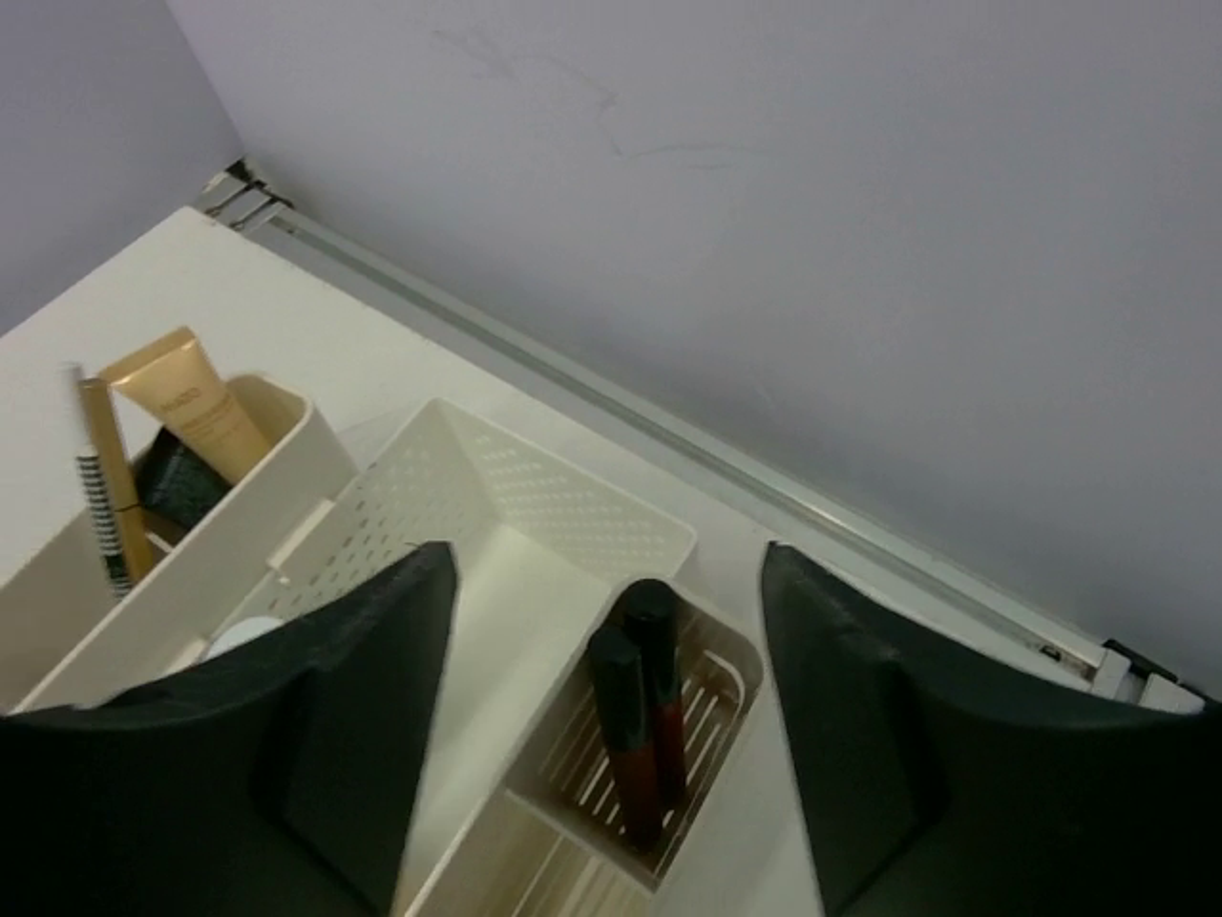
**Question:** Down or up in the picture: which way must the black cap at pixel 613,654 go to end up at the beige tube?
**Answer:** up

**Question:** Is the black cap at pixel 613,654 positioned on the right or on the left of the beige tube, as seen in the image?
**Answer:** right

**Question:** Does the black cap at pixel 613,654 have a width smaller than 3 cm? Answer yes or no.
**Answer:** yes

